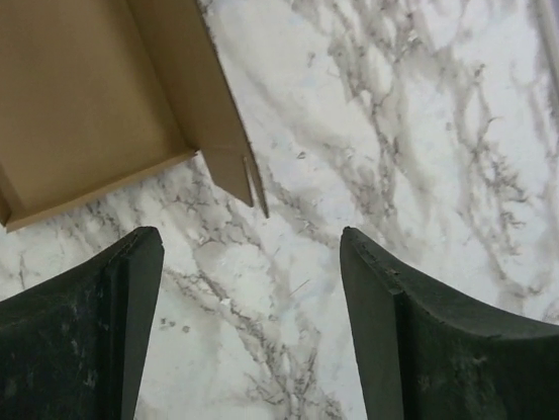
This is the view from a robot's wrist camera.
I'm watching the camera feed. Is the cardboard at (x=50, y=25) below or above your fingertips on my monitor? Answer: Above.
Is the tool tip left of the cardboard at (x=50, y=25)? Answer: No.
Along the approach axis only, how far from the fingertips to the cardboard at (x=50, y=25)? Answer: 18.9cm.
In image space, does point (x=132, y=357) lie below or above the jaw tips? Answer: Below.
